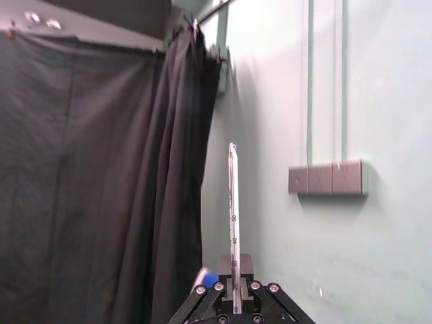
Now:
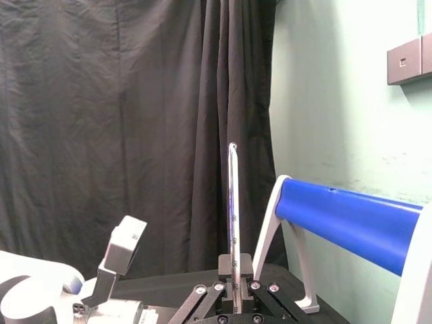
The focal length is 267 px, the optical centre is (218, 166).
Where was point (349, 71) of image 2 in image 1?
[265, 171]
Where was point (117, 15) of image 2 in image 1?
[72, 84]
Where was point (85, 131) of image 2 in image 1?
[14, 189]
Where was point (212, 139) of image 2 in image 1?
[148, 212]
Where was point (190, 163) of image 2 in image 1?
[123, 230]
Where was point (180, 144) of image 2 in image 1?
[116, 211]
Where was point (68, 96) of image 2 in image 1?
[1, 151]
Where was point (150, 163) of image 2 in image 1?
[81, 227]
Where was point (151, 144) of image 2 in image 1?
[86, 209]
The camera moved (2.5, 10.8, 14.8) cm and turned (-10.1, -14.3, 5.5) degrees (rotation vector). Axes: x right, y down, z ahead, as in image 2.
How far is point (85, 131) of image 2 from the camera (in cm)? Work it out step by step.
Match in image 1: (14, 189)
Lens distortion: small
Corrected for the turn = (14, 189) rotated by (10.1, 14.3, -5.5) degrees = (105, 156)
Disparity in y = 156 − 131 = 25 px
Pixels from centre = 156 − 166 = -10 px
Depth = (focal length × move down − pixels from centre × move ahead) ÷ disparity = (267 × 10.8 − (-10) × 14.8) ÷ 25 = (2883.6 − (-148)) ÷ 25 = 3031.6 ÷ 25 = 121.3 cm
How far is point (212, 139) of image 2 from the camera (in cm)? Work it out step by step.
Match in image 1: (148, 212)
Lens distortion: small
Corrected for the turn = (148, 212) rotated by (10.1, 14.3, -5.5) degrees = (219, 167)
Disparity in y = 167 − 139 = 28 px
Pixels from centre = 167 − 166 = 1 px
Depth = (focal length × move down − pixels from centre × move ahead) ÷ disparity = (267 × 10.8 − 1 × 14.8) ÷ 28 = (2883.6 − 14.8) ÷ 28 = 2868.8 ÷ 28 = 102.5 cm
